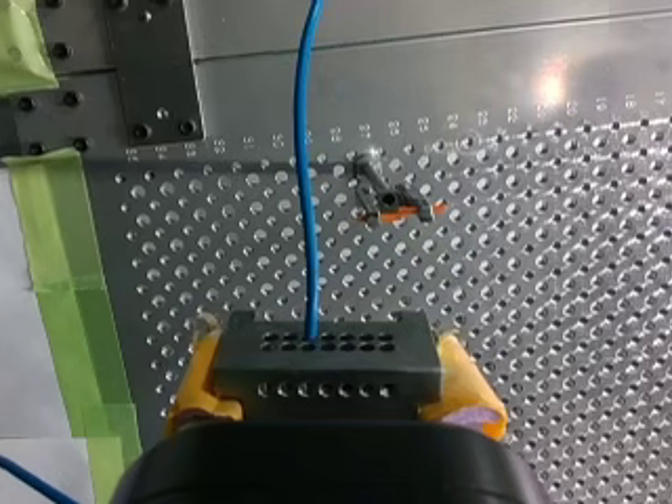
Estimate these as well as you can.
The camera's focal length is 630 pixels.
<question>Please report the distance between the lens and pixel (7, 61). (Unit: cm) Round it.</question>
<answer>41 centimeters</answer>
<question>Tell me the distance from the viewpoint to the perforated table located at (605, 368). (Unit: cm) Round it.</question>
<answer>49 centimeters</answer>
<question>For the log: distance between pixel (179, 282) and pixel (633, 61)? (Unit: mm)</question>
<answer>345 millimeters</answer>
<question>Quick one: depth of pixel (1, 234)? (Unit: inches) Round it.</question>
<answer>17 inches</answer>
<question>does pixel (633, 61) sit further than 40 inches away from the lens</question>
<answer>no</answer>
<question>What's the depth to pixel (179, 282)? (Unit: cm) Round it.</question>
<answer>45 centimeters</answer>
